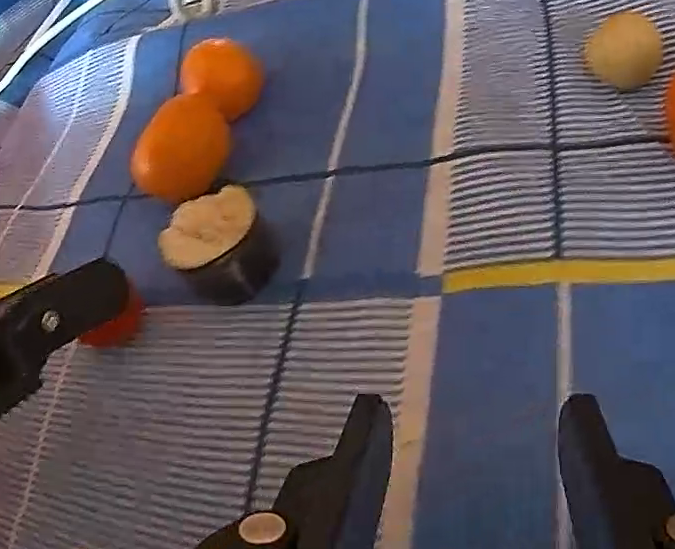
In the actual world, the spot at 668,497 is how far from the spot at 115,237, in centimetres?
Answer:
approx 22.1cm
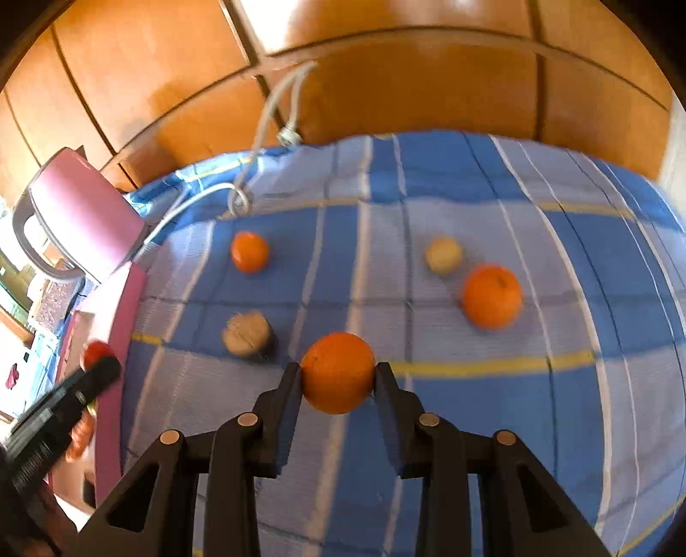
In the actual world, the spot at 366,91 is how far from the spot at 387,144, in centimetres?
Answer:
approx 8.8cm
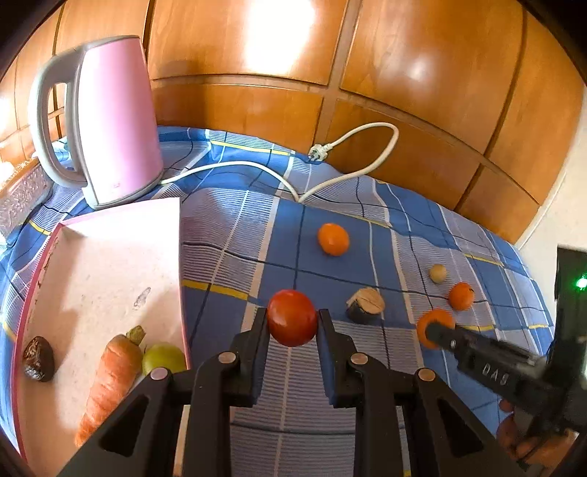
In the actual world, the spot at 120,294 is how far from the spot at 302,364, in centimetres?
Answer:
approx 17.7cm
